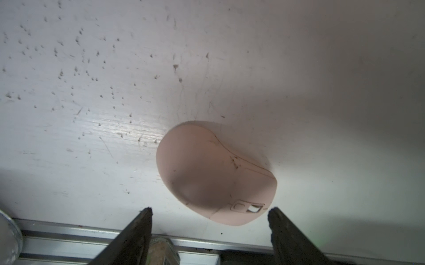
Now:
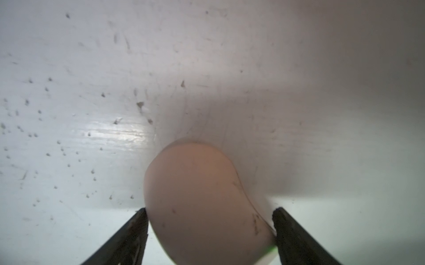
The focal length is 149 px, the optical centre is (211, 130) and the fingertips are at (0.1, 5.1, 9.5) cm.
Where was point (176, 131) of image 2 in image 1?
[197, 90]
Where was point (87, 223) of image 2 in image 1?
[116, 160]
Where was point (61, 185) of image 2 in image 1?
[104, 123]
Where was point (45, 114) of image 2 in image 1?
[108, 64]
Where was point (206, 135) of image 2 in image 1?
[218, 97]
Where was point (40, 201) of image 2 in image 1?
[85, 135]
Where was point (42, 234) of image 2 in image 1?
[77, 166]
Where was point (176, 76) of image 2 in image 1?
[203, 49]
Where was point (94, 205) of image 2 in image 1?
[124, 144]
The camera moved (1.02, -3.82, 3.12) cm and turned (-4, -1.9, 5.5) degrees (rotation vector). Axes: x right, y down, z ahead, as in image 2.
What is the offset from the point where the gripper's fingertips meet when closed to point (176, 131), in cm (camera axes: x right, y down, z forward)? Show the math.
In image 1: (197, 90)
Lens distortion: small, but non-square pixels can throw off triangulation
Depth by eye: about 8.9 cm
Right of the camera = (x - centre x) * depth / focal length = (176 - 211) * 8.9 / 149 = -2.1 cm
Down from the camera = (y - centre y) * depth / focal length = (131 - 130) * 8.9 / 149 = 0.1 cm
From the fingertips = (right, down, depth) - fingertips = (-2.1, 0.1, 8.9) - (0.1, 5.1, 9.5) = (-2.2, -5.0, -0.6) cm
Between the fingers? no
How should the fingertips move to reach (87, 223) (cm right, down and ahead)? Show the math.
In image 1: (116, 160)
Lens distortion: small
Corrected for the turn = (116, 160) rotated by (4, 1.9, -5.5) degrees = (127, 157)
Disparity in y = 157 - 223 = -66 px
Pixels from centre = 157 - 130 = 27 px
Depth = (focal length * move down - pixels from centre * move ahead) / disparity = (149 * (-3.82) - 27 * 3.12) / (-66) = (-569.18 - 84.24) / (-66) = -653.42 / (-66) = 9.9 cm
Right of the camera: about -8.3 cm
Down from the camera: about 5.7 cm
From the fingertips = (right, down, depth) - fingertips = (-8.3, 5.7, 9.9) - (0.1, 5.1, 9.5) = (-8.4, 0.6, 0.4) cm
Between the fingers? no
